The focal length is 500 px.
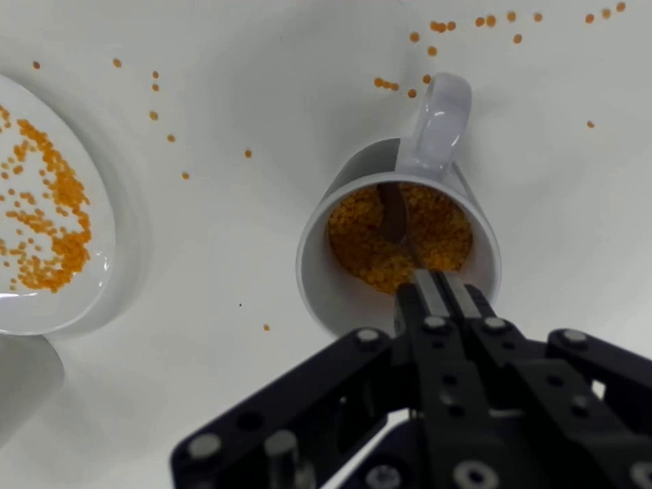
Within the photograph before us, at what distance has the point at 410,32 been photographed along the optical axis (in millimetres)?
265

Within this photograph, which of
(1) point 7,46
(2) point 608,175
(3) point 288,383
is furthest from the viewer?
(1) point 7,46

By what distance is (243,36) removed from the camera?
27.9 cm

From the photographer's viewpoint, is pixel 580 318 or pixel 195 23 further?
pixel 580 318

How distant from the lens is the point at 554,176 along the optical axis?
0.281 meters

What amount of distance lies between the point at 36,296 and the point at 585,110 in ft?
1.241

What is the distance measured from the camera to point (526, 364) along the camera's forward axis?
104mm

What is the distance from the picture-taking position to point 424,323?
12.9 centimetres

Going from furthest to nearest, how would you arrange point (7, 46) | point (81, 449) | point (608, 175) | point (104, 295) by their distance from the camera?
1. point (81, 449)
2. point (104, 295)
3. point (7, 46)
4. point (608, 175)

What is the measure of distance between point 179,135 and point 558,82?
8.55 inches

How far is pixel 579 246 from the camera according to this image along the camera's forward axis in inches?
11.60

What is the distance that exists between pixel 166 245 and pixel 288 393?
26.0 cm

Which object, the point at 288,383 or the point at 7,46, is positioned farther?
the point at 7,46

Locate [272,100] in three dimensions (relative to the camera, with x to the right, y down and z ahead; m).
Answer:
(-0.030, -0.082, 0.290)

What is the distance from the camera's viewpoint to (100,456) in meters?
0.429

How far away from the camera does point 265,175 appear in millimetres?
308

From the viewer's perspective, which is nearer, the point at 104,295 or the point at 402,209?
the point at 402,209

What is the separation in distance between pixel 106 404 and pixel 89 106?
9.16 inches

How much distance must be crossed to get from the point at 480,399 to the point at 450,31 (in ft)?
0.731

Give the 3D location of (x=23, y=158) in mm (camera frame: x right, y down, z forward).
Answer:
(-190, -54, 327)

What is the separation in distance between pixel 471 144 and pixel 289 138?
105 mm

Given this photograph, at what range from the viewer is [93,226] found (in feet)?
1.109

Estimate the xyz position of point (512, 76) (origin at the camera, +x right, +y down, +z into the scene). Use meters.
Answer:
(0.100, -0.090, 0.265)
